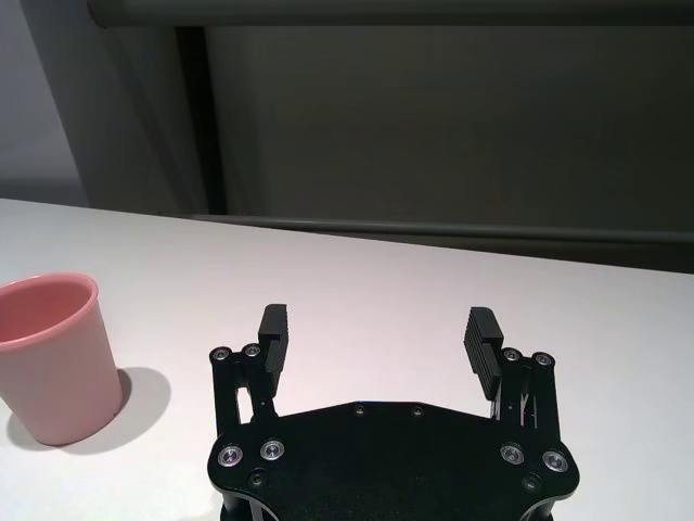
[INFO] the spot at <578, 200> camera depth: 88.5 cm
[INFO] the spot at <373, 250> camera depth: 45.4 cm
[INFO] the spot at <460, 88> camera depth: 79.8 cm
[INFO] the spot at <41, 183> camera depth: 61.2 cm
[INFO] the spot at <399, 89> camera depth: 81.3 cm
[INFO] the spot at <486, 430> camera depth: 11.1 cm
